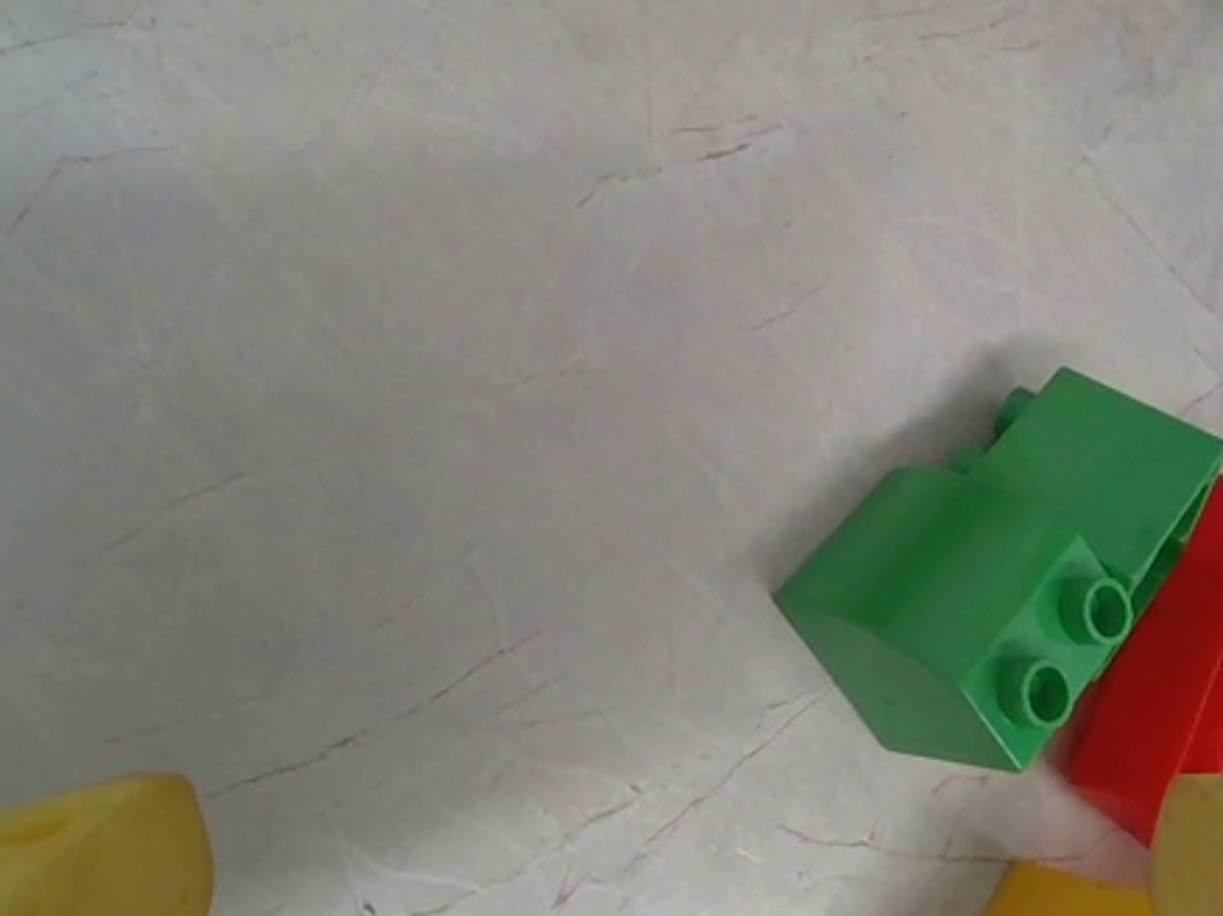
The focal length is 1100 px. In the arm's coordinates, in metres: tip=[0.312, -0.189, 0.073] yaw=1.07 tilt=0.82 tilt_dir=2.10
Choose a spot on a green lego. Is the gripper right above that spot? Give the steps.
Green lego: pixel (1009, 562)
Spot straight below the gripper: (475, 786)
Offset right in the picture ≈ 0.068 m
Offset up in the picture ≈ 0.028 m
Picture right, in the arm's axes = (cos(yaw), sin(yaw)) = (cos(1.07), sin(1.07)) = (0.480, 0.877)
Picture up, in the arm's axes = (-sin(yaw), cos(yaw)) = (-0.877, 0.480)
Move = offset right × picture right + offset up × picture up = 0.068 × (0.480, 0.877) + 0.028 × (-0.877, 0.480) = (0.008, 0.073) m
Goal = tip + move = (0.312, -0.189) + (0.008, 0.073) = (0.320, -0.116) m
Distance to move = √(0.008² + 0.073²) = 0.073 m
Lined up (within 0.02 m)? 0.073 ≥ 0.02, so no
